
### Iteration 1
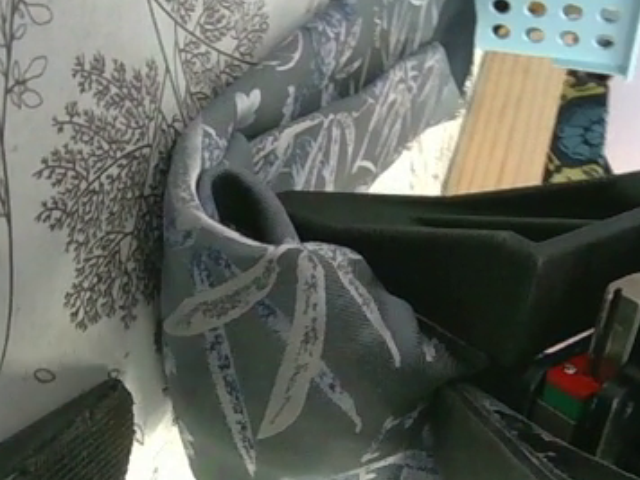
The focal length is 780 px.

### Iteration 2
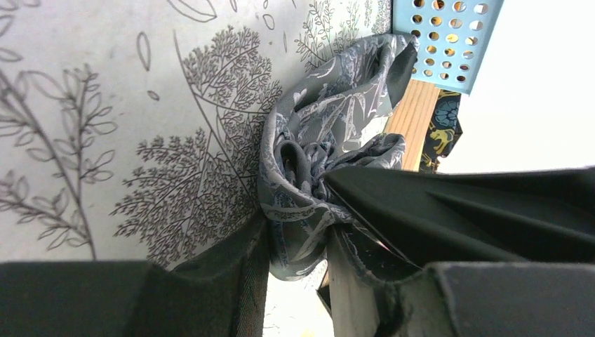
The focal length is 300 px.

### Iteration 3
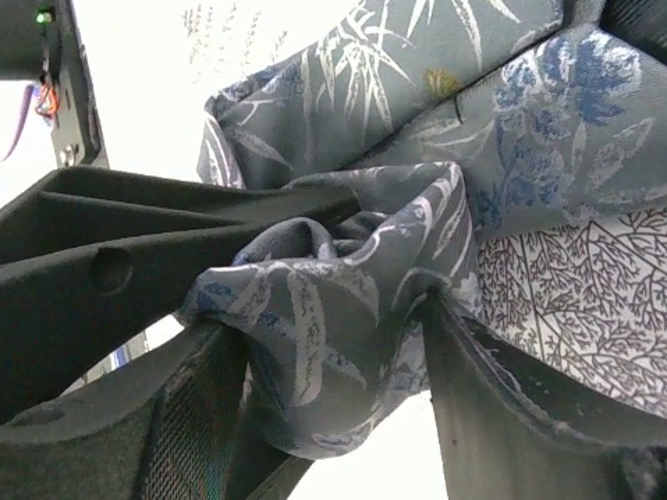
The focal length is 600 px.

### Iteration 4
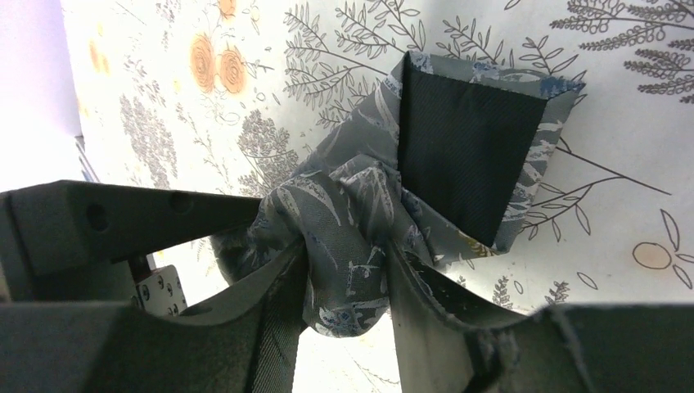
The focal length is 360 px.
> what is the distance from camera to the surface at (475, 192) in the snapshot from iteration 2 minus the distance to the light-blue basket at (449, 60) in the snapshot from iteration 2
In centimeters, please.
-17.2
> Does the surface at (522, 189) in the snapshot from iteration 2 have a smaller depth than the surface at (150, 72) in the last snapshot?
Yes
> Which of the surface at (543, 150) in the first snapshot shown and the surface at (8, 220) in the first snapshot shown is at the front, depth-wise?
surface at (8, 220) in the first snapshot shown
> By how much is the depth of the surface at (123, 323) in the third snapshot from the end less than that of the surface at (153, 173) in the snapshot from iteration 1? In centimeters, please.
11.9
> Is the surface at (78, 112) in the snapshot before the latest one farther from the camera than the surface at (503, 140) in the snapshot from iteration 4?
Yes
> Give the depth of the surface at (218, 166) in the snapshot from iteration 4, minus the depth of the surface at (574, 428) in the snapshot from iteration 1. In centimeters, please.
14.8
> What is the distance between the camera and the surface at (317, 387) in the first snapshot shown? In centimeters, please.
13.0
